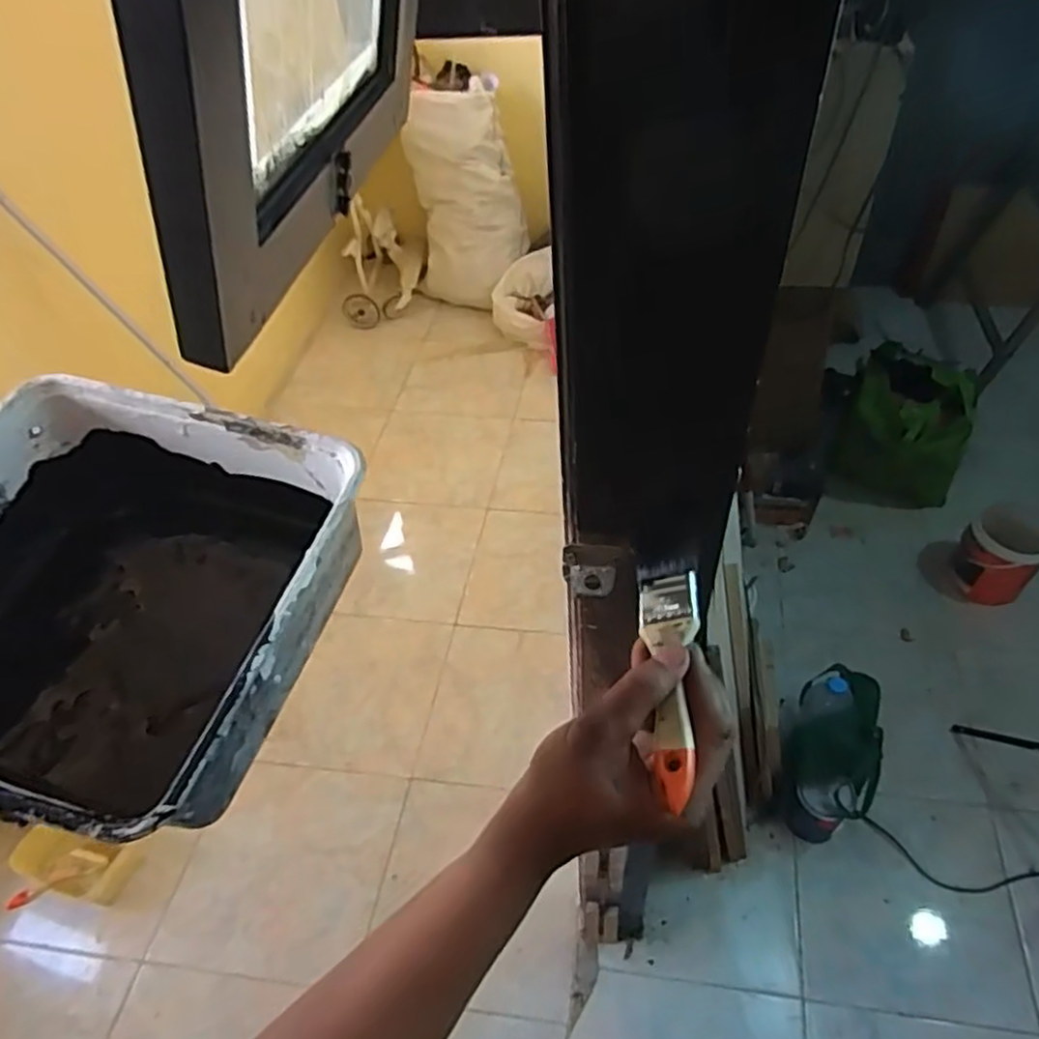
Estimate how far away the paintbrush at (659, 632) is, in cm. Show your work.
Edges: (667, 560), (675, 815)
Physical span across the line of sight ~ 14.0 cm
Apparent span = sqrt((675 - 667)**2 + (815 - 560)**2) = 255 px
Focal length ~ 710 px
Distance = focal length * physical span / apparent span = 710 * 14.0 / 255 = 39.0 cm
